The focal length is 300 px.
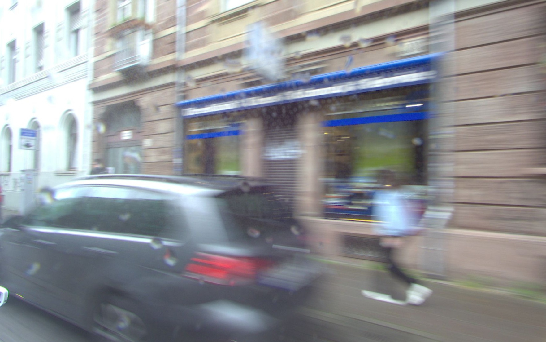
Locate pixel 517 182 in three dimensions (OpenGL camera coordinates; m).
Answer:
(3.15, -0.14, -3.88)

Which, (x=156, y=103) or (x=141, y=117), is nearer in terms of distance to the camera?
(x=156, y=103)

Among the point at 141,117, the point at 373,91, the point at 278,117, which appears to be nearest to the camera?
the point at 373,91

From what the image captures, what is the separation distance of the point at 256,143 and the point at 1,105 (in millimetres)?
15299

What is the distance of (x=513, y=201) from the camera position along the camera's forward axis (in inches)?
153

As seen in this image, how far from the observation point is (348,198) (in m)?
5.76

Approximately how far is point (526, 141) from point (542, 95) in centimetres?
57

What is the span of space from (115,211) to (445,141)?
169 inches

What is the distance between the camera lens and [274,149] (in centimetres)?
642

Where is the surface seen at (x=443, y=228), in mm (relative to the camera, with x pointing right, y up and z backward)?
(2516, -806, -4445)

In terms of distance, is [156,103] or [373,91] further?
[156,103]

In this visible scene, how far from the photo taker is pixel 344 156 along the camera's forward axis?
432 inches

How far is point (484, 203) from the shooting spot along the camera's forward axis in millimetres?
4062

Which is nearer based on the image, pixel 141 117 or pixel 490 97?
pixel 490 97

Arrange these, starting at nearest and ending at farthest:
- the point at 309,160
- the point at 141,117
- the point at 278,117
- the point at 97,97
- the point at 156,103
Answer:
the point at 309,160 → the point at 278,117 → the point at 156,103 → the point at 141,117 → the point at 97,97

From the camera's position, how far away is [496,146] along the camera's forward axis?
4.03 m

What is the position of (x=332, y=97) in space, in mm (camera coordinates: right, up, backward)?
(1048, 1237, -5349)

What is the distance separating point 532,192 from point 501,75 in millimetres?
1511

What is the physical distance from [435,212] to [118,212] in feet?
13.7

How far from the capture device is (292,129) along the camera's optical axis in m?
6.14

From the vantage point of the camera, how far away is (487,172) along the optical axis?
405 cm

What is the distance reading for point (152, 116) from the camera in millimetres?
8072

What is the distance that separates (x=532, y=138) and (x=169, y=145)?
7060mm
